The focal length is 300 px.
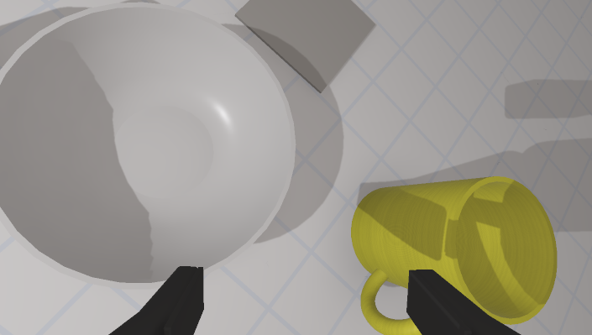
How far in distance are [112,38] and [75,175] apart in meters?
0.086

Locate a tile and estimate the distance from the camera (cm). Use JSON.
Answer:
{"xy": [306, 21], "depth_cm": 25.6}

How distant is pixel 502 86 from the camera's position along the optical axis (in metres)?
0.334

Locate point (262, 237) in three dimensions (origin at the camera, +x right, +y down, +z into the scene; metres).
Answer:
(-0.025, 0.052, 0.221)

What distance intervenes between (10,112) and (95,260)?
8.8cm

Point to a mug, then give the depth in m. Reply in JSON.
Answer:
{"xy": [486, 246], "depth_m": 0.219}

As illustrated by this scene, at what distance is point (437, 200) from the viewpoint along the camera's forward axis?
0.582 feet

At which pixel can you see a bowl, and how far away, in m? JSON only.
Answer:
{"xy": [135, 144], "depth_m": 0.195}

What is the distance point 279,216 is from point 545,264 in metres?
0.166

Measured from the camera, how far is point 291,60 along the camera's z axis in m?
0.246

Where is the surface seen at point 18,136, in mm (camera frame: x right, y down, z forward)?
(-146, -16, 148)

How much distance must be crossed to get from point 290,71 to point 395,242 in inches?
6.08

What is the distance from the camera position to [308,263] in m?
0.231

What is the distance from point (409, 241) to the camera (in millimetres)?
184

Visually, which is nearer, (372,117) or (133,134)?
(133,134)

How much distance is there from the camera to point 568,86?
374 mm

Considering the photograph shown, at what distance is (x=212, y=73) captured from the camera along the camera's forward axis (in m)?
0.202

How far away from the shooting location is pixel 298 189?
23.6 cm
